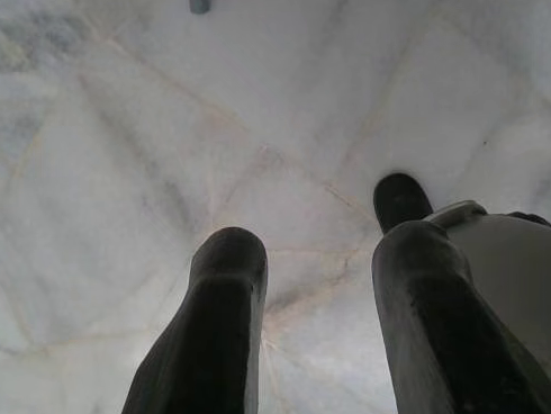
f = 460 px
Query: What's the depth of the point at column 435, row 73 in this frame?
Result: 57.2 cm
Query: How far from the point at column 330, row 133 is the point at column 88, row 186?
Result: 35.3 cm
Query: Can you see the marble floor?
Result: yes
